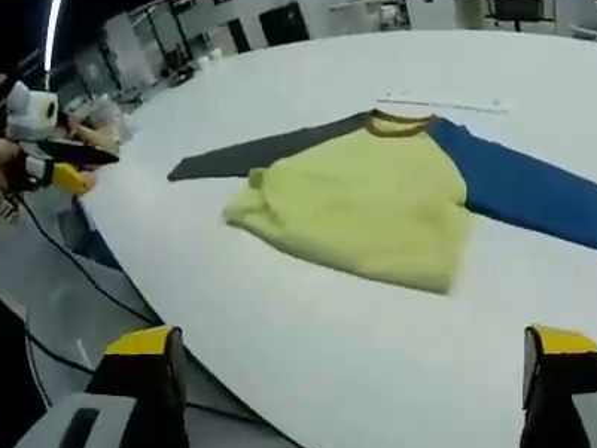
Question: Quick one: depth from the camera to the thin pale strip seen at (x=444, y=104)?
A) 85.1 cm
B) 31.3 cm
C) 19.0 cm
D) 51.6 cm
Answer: D

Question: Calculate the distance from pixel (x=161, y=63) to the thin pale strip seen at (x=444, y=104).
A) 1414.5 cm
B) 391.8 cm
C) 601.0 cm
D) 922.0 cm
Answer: C

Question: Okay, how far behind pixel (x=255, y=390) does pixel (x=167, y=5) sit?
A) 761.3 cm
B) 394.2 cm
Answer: B

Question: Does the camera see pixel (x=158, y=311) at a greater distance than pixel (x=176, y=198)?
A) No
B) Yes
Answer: A

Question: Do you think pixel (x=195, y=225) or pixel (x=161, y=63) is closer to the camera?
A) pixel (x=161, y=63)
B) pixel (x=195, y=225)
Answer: B

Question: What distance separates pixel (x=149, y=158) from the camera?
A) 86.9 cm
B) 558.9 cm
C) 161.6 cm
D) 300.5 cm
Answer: A

